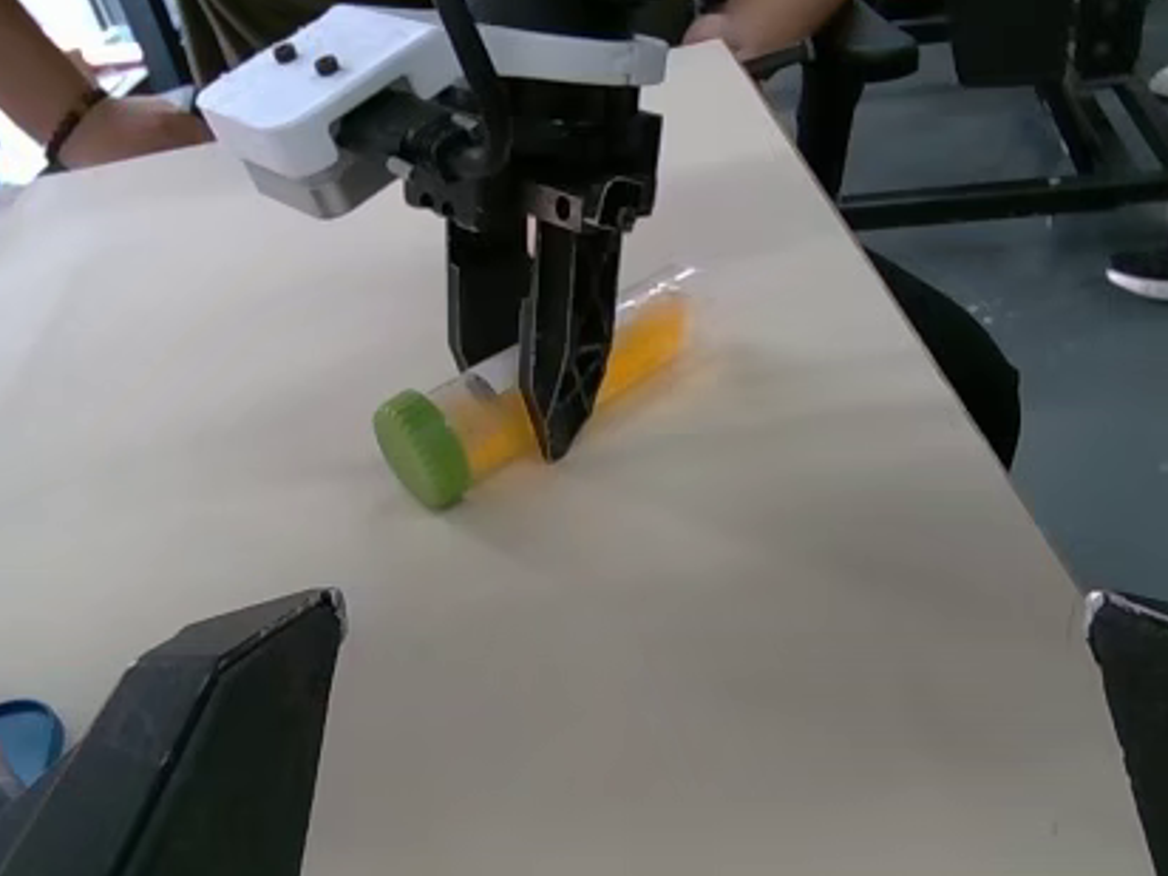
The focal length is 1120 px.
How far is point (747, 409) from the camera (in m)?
0.366
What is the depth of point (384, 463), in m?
0.384
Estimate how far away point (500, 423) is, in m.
0.345
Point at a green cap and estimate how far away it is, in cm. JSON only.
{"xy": [415, 435], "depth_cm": 33.3}
